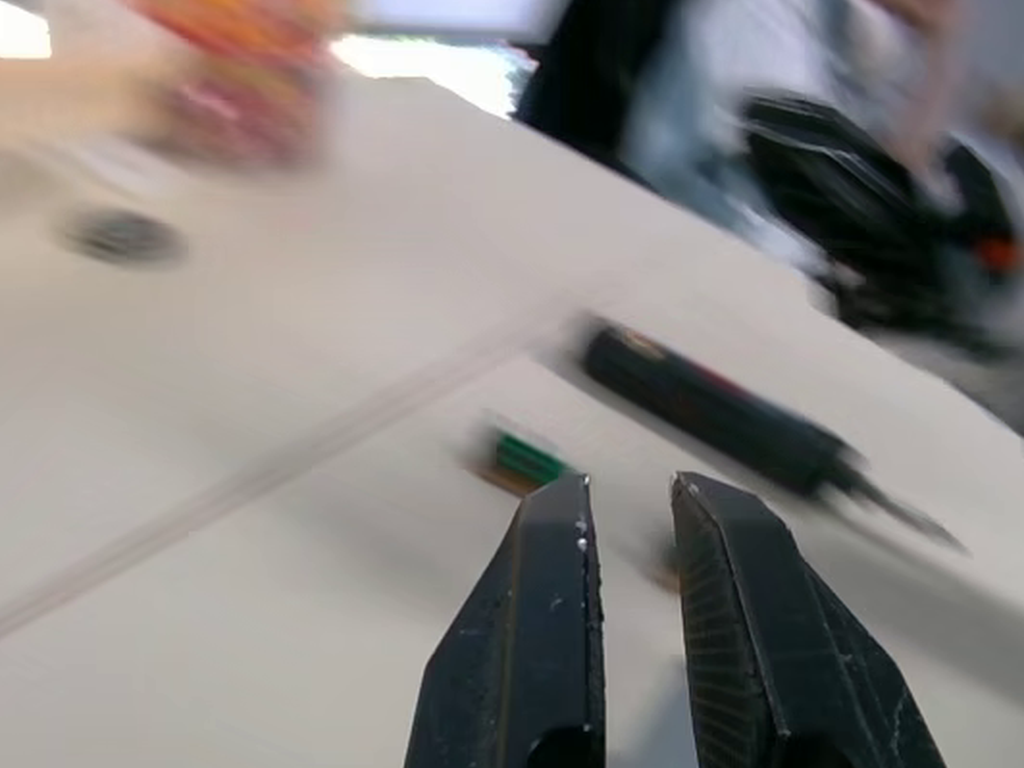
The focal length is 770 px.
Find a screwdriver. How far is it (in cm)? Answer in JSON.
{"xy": [770, 439], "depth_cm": 39.6}
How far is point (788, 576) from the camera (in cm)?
7.2
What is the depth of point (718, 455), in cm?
41.3
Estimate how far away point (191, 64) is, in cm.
43.7
